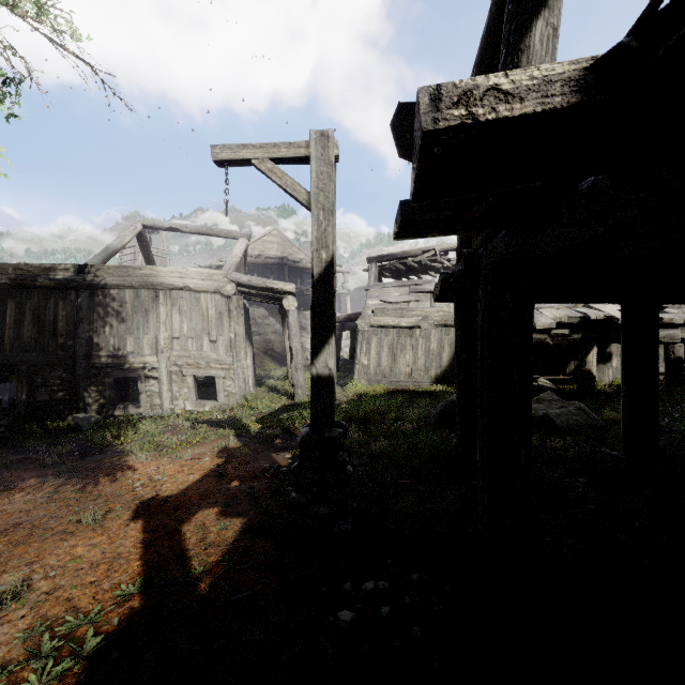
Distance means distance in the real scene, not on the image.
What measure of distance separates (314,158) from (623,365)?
536cm

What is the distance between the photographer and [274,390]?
15008mm

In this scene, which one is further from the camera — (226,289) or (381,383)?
(381,383)

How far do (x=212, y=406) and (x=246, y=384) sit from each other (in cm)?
133

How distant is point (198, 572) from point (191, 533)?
94 centimetres

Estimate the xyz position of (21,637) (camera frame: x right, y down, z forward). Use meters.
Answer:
(-2.57, 2.36, 2.74)

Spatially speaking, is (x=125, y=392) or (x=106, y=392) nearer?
(x=106, y=392)

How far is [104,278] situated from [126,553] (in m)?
10.2

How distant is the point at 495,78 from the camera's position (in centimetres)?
95

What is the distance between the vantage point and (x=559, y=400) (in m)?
8.13

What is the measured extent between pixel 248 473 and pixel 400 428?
3.50 m

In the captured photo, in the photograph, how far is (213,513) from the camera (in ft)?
15.7

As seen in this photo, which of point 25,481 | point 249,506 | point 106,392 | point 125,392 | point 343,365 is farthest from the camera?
point 343,365

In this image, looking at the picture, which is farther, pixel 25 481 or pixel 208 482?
pixel 25 481

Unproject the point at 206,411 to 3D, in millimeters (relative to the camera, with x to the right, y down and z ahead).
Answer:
(-4675, 2365, 11734)

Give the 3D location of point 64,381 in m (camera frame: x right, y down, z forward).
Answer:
(-8.91, 1.25, 10.98)

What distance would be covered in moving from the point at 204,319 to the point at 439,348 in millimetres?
8836

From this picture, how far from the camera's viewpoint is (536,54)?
2.59m

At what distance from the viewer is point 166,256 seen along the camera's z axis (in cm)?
3659

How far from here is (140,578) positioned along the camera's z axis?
11.0ft

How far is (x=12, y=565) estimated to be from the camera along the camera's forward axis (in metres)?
3.87

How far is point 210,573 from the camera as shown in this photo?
138 inches

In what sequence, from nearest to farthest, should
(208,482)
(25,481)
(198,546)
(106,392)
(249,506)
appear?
(198,546) → (249,506) → (208,482) → (25,481) → (106,392)
